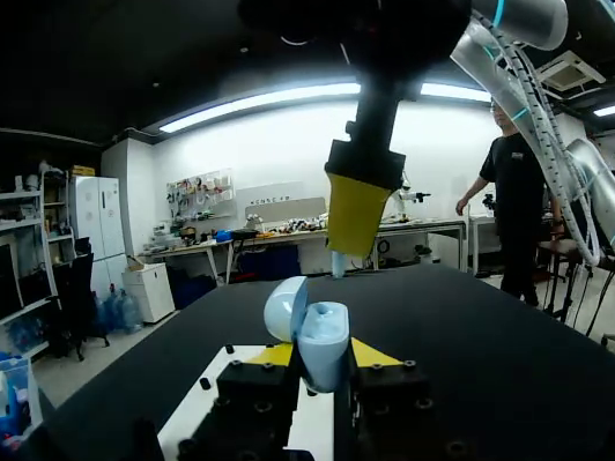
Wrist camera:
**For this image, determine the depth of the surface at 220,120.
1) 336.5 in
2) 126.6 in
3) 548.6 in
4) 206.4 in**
2

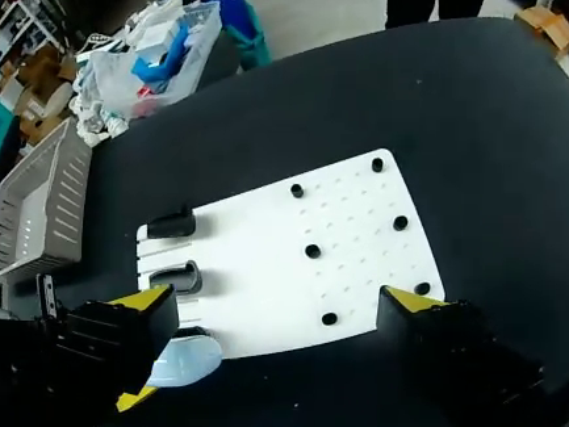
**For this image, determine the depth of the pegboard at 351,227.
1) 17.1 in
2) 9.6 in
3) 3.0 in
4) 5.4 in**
2

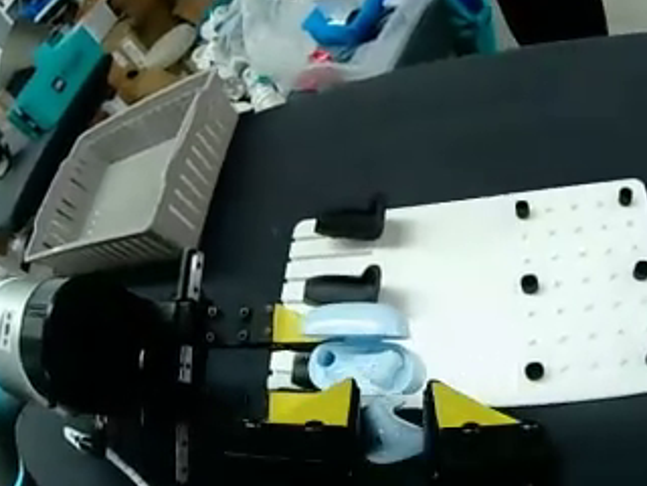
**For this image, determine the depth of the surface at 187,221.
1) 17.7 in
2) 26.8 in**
1

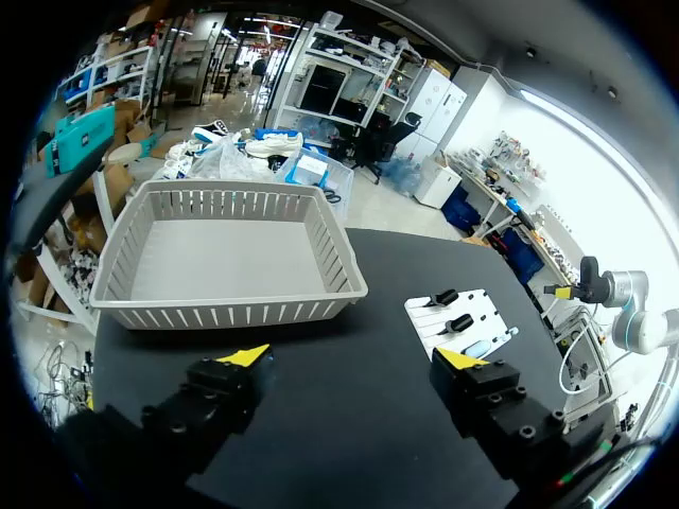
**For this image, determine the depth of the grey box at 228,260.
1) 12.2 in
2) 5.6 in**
1

